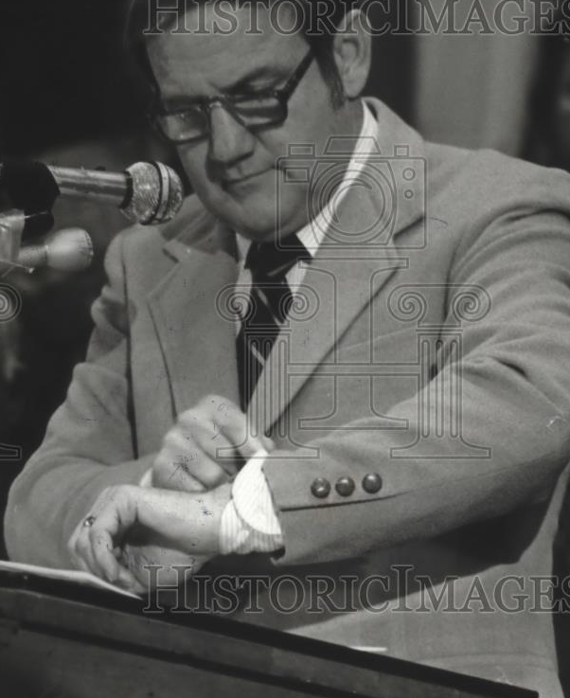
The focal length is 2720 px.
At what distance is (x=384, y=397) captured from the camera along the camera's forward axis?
4300 millimetres

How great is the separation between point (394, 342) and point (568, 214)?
34 cm

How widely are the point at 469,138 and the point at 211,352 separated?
55 centimetres

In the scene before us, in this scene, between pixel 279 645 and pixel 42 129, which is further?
pixel 42 129

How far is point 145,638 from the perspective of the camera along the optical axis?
3878 mm

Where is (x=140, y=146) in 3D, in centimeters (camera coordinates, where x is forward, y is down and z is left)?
(452, -34, 24)

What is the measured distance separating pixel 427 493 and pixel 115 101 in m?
0.93

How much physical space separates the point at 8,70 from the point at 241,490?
0.93m

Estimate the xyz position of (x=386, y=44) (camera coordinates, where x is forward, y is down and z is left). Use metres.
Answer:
(4.48, -0.50, -0.17)

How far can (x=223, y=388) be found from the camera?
4384 millimetres

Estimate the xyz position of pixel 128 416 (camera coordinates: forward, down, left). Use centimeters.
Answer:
(447, 11, 26)

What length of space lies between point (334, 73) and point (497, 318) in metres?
0.54

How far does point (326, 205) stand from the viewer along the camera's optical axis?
14.6 feet

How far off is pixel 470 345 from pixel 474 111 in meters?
0.47

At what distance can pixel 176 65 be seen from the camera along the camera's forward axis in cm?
444

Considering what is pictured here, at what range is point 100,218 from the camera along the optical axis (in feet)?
14.6

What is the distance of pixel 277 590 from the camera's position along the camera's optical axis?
430 cm

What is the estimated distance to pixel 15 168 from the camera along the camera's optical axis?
4384 millimetres

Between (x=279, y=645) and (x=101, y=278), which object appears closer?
(x=279, y=645)

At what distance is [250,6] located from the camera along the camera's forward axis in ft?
14.4
